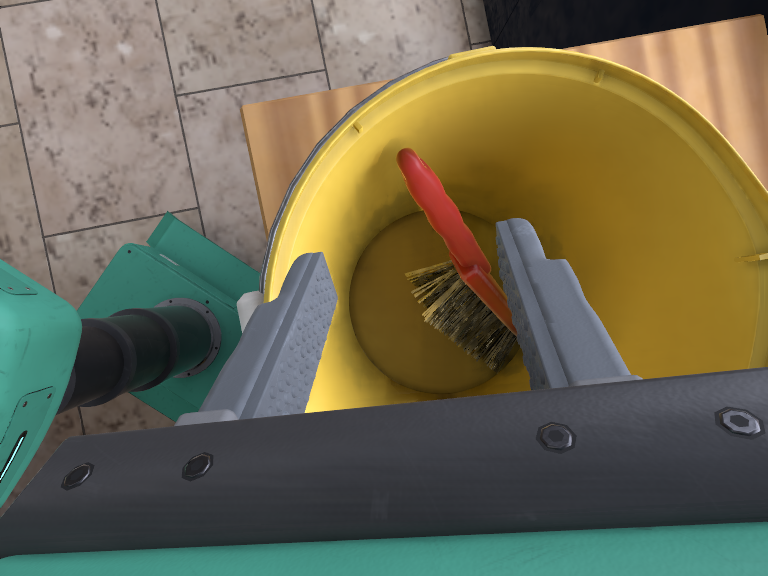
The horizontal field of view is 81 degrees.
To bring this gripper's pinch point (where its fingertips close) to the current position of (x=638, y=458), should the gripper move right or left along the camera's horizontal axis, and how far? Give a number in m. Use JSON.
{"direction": "right", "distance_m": 0.020}

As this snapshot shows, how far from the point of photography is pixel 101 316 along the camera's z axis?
109.1 centimetres

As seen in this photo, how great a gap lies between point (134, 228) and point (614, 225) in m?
1.355

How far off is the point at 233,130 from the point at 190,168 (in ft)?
0.566

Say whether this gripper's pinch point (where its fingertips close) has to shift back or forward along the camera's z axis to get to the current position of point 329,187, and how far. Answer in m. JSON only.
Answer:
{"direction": "forward", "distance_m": 0.099}

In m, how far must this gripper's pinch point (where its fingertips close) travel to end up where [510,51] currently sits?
0.147

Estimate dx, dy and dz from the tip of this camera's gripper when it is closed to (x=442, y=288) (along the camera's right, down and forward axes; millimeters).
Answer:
(41, 9, 235)

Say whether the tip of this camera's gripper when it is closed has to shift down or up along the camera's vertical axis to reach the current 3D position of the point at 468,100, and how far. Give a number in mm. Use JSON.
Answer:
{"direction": "up", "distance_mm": 103}

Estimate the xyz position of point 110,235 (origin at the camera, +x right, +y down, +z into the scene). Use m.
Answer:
(-0.812, -0.156, 1.323)

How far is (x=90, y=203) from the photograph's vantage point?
1.320 meters

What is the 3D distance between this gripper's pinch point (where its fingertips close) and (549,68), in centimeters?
16.5

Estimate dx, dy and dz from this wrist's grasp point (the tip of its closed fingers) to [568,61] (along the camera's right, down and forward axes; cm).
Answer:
(9.0, -11.3, 8.8)

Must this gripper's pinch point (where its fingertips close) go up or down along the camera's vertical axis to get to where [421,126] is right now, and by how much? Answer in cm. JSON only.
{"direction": "up", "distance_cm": 9.2}

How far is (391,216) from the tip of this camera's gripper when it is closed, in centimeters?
31.2

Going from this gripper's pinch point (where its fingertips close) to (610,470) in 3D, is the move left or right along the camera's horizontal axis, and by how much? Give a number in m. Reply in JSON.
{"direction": "right", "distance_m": 0.017}

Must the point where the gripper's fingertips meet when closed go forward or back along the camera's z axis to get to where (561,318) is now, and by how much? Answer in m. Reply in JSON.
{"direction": "back", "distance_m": 0.058}

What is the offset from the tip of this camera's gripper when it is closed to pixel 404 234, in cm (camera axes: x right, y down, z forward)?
(1.3, -5.0, 33.5)

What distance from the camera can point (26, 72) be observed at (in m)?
1.311

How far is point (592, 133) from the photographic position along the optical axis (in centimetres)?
28.5

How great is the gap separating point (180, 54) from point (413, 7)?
0.723 meters
